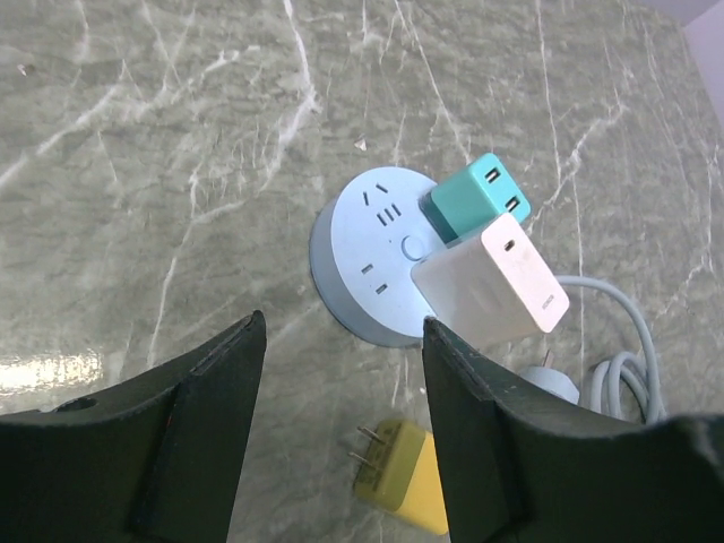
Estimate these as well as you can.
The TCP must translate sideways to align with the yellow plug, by 2.4cm to the right.
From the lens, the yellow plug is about 20.6cm away.
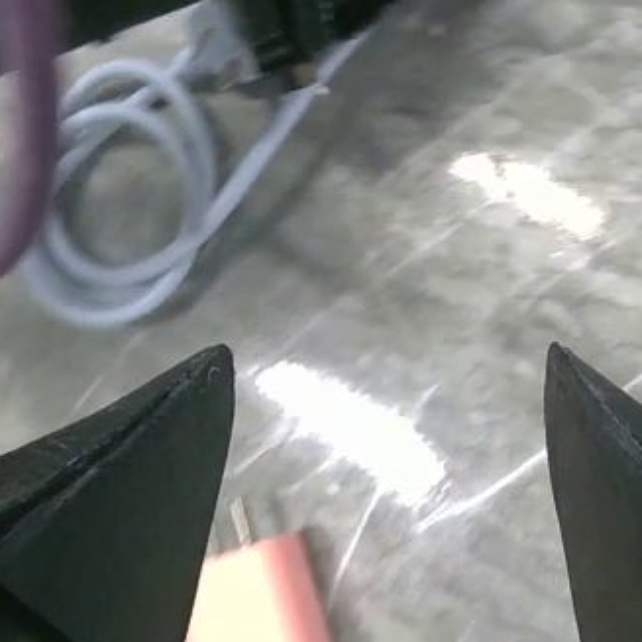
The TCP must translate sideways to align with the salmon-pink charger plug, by 4.1cm to the left.
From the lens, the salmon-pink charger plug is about 23.7cm away.
